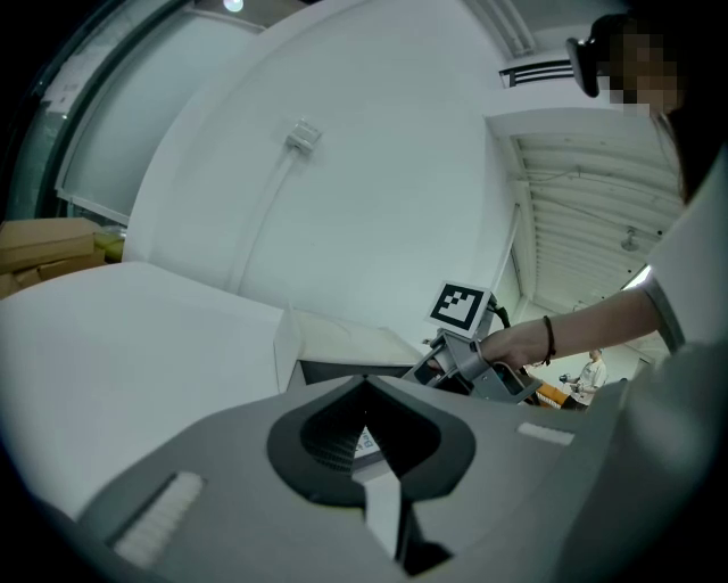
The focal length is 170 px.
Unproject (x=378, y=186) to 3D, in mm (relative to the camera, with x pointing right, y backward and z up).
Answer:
(55, -589, 395)

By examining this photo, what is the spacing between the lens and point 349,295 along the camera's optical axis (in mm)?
673

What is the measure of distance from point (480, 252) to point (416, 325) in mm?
818

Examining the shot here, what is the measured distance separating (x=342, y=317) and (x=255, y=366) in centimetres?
46.0

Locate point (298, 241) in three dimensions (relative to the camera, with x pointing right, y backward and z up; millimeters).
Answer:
(-207, -515, 155)

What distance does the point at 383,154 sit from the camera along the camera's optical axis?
1.817 ft

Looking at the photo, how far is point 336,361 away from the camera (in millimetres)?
206

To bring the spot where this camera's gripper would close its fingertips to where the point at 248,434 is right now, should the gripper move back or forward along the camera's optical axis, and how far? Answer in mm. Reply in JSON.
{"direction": "back", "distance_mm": 68}

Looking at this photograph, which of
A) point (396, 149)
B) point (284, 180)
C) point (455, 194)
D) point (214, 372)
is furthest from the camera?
point (455, 194)

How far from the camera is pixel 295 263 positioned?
530 millimetres

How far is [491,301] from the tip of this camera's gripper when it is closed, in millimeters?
185

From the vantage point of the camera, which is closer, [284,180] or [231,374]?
[231,374]

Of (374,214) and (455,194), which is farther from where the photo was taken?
(455,194)

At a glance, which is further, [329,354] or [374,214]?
[374,214]

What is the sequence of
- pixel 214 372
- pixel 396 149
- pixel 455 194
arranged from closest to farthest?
pixel 214 372
pixel 396 149
pixel 455 194

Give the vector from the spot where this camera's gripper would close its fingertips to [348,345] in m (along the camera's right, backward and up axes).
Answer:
(-0.031, -0.148, -0.032)

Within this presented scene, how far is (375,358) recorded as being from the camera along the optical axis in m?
0.254

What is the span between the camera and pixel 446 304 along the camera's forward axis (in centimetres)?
19.7

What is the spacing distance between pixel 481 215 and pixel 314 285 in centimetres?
125.7

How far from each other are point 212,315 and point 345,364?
29.2 cm

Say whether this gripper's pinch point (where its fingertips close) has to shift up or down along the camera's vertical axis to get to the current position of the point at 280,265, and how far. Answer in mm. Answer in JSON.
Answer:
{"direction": "up", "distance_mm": 132}

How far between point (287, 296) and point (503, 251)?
207.7 centimetres

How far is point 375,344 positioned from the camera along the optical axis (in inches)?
12.22

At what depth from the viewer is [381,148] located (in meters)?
0.542

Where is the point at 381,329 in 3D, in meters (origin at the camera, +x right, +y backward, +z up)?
(0.043, -0.407, -0.094)

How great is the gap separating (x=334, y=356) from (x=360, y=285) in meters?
0.488

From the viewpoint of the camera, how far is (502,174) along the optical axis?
113.1 centimetres
